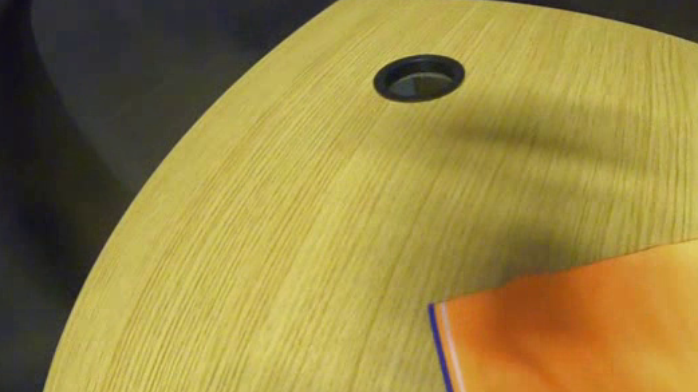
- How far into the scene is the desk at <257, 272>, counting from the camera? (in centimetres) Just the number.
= 21
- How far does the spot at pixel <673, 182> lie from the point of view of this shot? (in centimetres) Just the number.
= 17
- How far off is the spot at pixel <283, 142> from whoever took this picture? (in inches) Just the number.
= 11
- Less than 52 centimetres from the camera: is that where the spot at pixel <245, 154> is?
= yes
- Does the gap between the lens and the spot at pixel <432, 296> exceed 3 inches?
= yes
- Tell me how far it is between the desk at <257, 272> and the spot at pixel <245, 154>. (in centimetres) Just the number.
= 10
